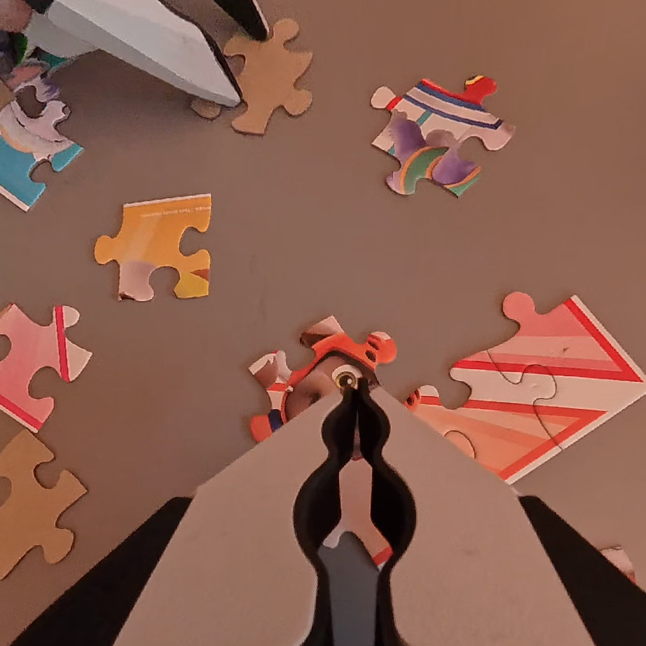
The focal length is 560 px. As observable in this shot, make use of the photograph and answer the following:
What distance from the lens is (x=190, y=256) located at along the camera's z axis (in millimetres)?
212

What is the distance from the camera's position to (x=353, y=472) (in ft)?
0.549

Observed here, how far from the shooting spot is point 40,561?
6.84 inches

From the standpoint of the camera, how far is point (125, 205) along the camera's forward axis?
22.7 cm

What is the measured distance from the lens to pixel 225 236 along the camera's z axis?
21.3 centimetres

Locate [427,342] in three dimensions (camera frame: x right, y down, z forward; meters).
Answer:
(0.034, 0.008, 0.182)

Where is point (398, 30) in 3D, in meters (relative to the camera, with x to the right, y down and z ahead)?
(0.030, -0.103, 0.238)

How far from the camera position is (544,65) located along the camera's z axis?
219 millimetres

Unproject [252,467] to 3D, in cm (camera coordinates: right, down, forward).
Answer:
(-1.2, 2.7, 9.9)

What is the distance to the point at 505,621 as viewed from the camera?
0.215ft

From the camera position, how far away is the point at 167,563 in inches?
3.05

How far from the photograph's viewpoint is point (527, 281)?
7.29 inches
